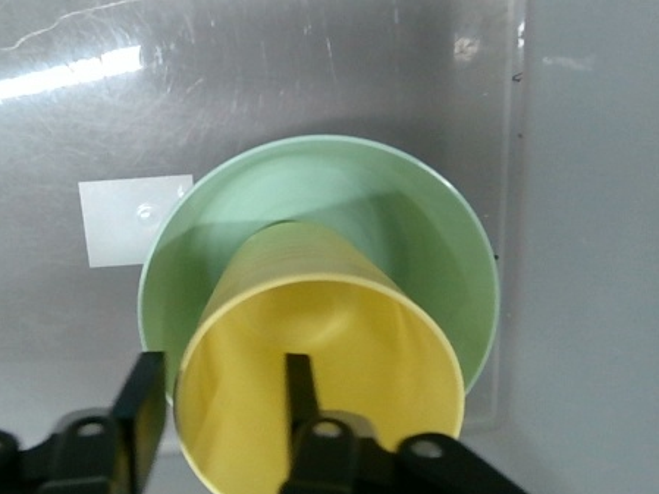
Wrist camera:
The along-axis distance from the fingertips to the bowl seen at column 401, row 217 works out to 0.07 m.
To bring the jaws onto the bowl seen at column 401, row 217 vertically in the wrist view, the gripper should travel 0.05 m up.
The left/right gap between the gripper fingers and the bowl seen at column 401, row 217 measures 0.07 m to the right.
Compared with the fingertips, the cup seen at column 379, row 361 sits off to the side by 0.05 m to the right.
